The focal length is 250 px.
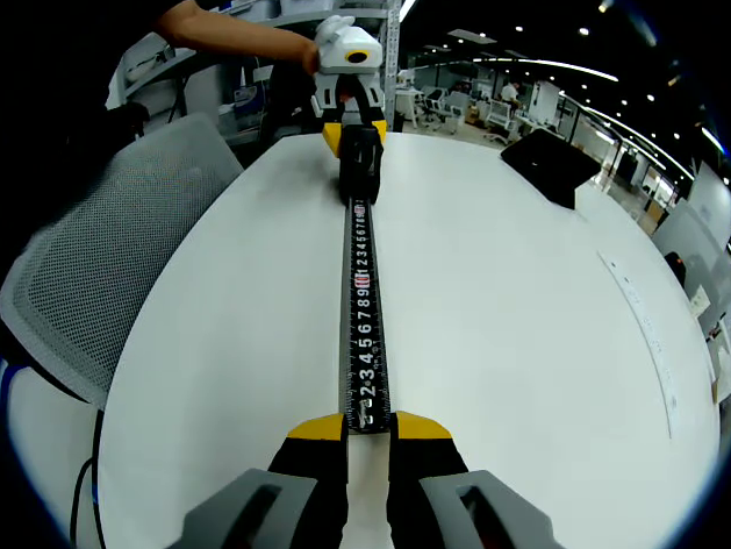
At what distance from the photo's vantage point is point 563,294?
186 mm

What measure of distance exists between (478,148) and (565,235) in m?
0.362

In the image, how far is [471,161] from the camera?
0.415m

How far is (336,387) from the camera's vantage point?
13.5 centimetres

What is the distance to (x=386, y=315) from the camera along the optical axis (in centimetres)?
17.1

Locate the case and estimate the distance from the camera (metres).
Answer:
[364, 159], 0.246 metres

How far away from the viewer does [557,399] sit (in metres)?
0.119

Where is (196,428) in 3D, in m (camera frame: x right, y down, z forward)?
(-0.110, 0.096, 0.107)

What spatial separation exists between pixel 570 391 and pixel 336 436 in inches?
6.83

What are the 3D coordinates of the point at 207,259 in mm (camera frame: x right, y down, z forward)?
(-160, -18, 214)

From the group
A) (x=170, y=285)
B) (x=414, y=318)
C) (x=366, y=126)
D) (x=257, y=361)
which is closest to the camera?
(x=257, y=361)

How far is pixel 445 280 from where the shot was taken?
7.66 inches

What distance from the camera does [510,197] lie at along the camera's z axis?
0.313m

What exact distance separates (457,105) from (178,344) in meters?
4.954

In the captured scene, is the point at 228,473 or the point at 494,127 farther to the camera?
the point at 494,127

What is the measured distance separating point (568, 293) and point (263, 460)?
29.2cm

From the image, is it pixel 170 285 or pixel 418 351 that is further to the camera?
pixel 170 285

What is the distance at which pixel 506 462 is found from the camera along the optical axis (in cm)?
9.7
